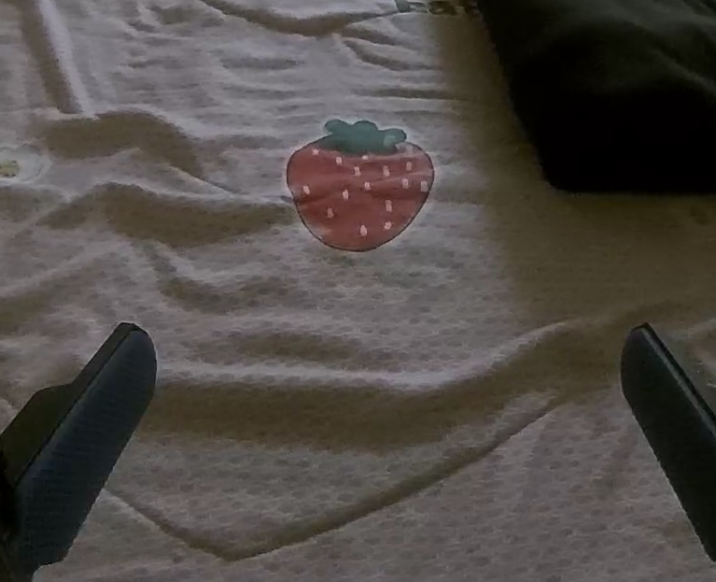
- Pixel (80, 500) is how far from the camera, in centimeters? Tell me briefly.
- Pixel (80, 500) lies at roughly 8.1 centimeters from the camera.
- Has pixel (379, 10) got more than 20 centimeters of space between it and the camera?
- yes
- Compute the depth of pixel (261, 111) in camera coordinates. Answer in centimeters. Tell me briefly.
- Looking through the camera, pixel (261, 111) is about 23.9 centimeters away.
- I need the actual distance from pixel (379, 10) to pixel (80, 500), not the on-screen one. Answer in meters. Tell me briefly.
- In the real scene, pixel (379, 10) and pixel (80, 500) are separated by 0.289 meters, point to point.
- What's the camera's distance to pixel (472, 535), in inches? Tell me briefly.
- Pixel (472, 535) appears at a camera distance of 5.6 inches.
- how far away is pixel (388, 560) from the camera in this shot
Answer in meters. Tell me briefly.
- Seen from the camera, pixel (388, 560) lies at a depth of 0.138 meters.
